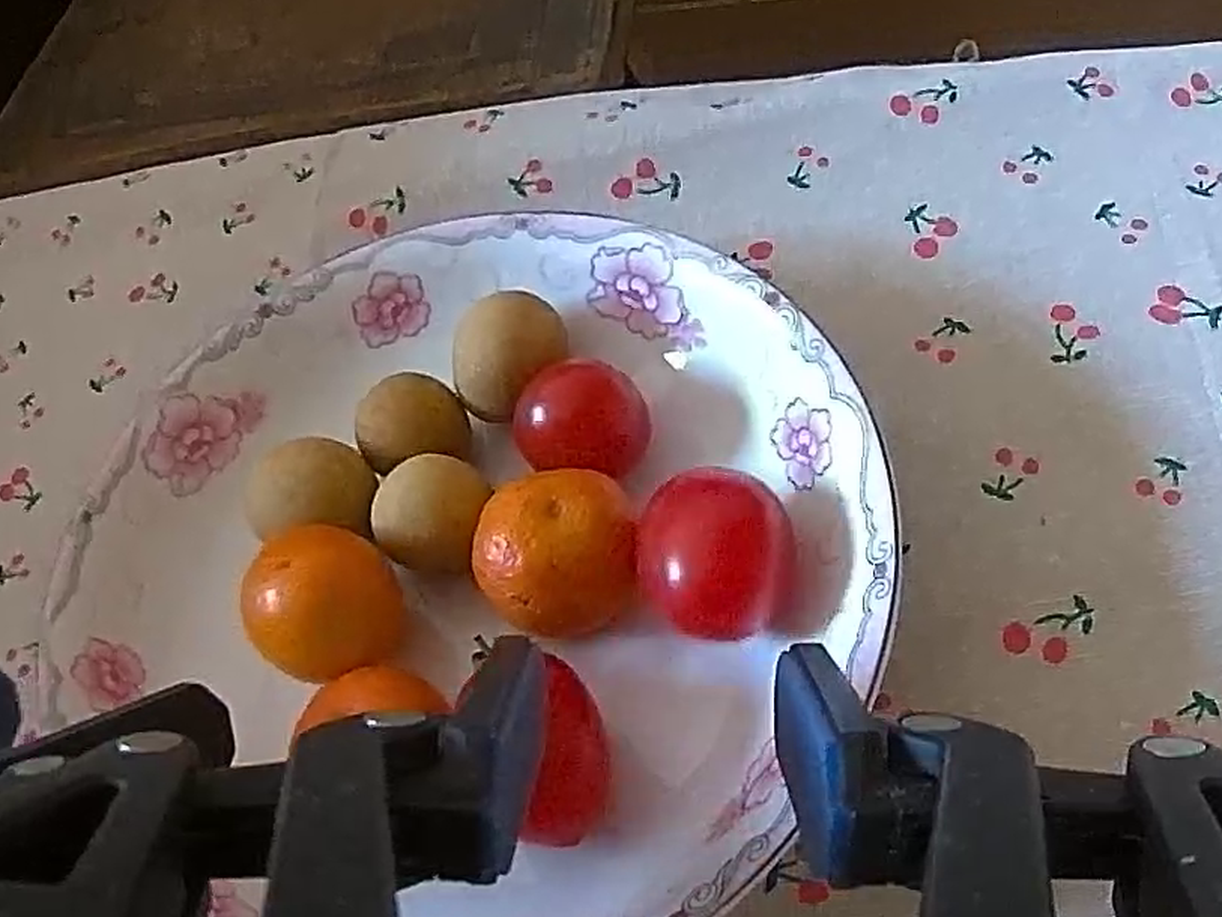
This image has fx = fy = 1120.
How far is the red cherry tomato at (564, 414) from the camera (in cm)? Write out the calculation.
Real span: about 2.8 cm
Opposite edges: (515, 409), (650, 423)
Span in pixels = sqrt((650 - 515)^2 + (423 - 409)^2) = 136 px
Depth = focal length * real span / span in pixels = 1120 * 2.8 / 136 = 23.1 cm
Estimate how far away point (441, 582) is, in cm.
23.6
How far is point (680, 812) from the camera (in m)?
0.196
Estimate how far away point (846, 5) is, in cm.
72.7
